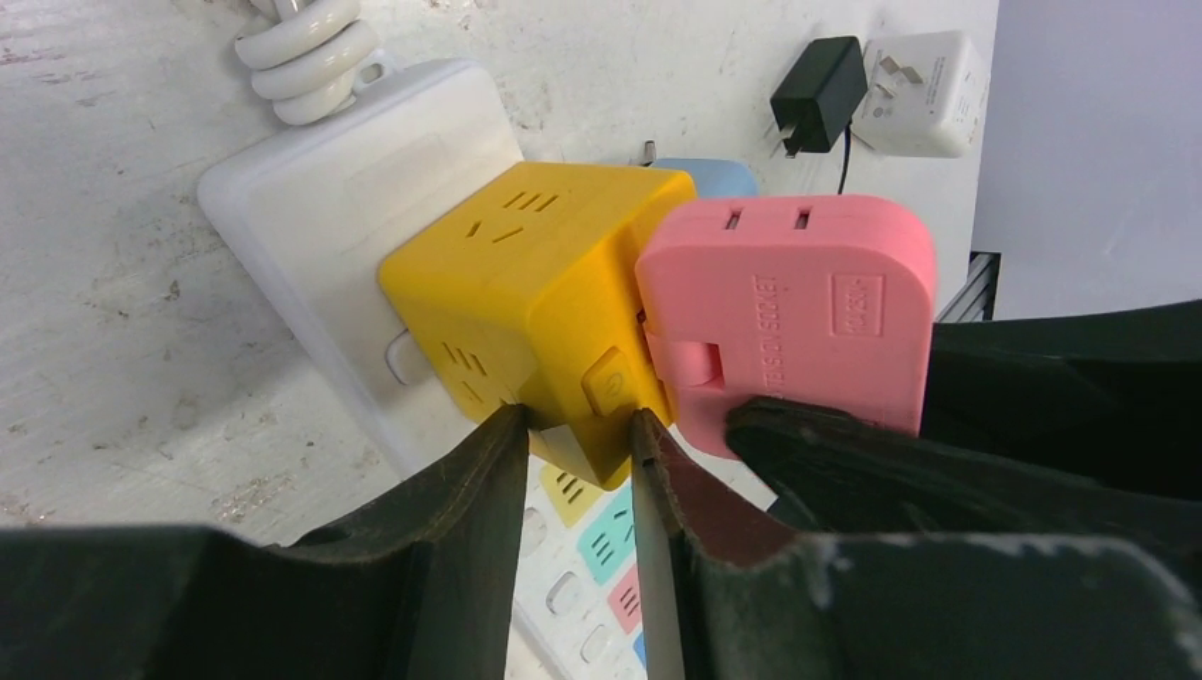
Operator: Would a left-to-right scan of this photo reach the black charger before the yellow cube adapter near (539, 284)?
Robot: no
Operator: Of the two ends of the x-interval covering the yellow cube adapter near (539, 284) and the black charger, which, right or left, is set by the black charger?
Robot: right
Operator: Panning which way, left or right, would carry the white adapter near (922, 92) out of view before it ever reaches the centre?
Robot: left
Operator: If this photo were printed and then turned round through a full circle, which side would the white adapter near (922, 92) be on, right or left?
Robot: right
